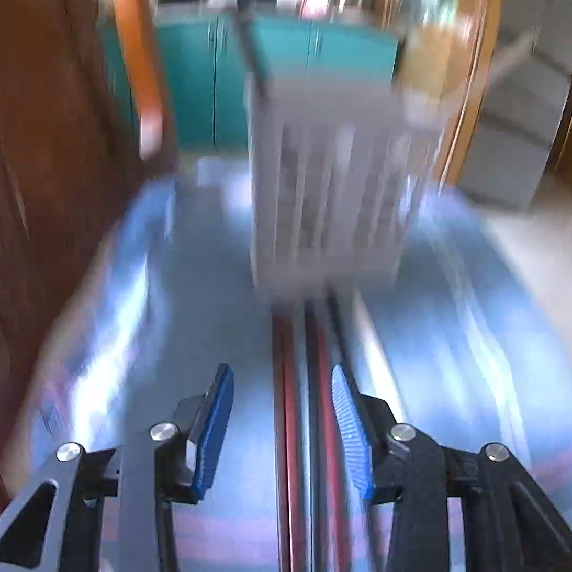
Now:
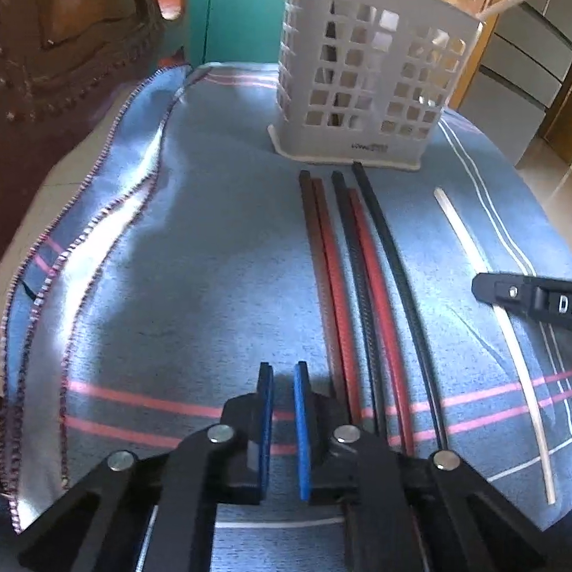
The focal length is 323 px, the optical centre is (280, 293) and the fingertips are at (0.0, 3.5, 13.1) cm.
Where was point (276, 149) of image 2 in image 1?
[253, 279]
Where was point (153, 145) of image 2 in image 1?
[142, 292]
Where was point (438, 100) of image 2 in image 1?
[412, 199]
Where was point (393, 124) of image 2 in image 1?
[363, 238]
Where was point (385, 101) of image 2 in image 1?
[352, 217]
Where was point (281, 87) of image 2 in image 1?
[254, 214]
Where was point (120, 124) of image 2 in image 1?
[116, 257]
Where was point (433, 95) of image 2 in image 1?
[404, 197]
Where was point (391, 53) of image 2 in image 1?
[352, 169]
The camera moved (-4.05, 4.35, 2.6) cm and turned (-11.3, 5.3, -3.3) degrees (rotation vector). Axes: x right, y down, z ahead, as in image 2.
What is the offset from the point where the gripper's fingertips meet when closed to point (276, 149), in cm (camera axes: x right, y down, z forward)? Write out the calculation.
In image 1: (253, 279)
Lens distortion: too large to triangulate
Depth ≈ 23.5 cm
Right of the camera ≈ -0.4 cm
Down from the camera ≈ -11.2 cm
From the fingertips = (right, down, depth) - fingertips = (-0.4, -11.2, 23.5) - (0.0, 3.5, 13.1) = (-0.4, -14.7, 10.4) cm
Would the fingertips close on that exact spot? no
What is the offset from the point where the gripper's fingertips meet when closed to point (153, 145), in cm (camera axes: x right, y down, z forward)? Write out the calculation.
In image 1: (142, 292)
Lens distortion: too large to triangulate
Depth ≈ 20.3 cm
Right of the camera ≈ -9.2 cm
Down from the camera ≈ -10.7 cm
From the fingertips = (right, down, depth) - fingertips = (-9.2, -10.7, 20.3) - (0.0, 3.5, 13.1) = (-9.2, -14.2, 7.2) cm
Would the fingertips close on that exact spot? no
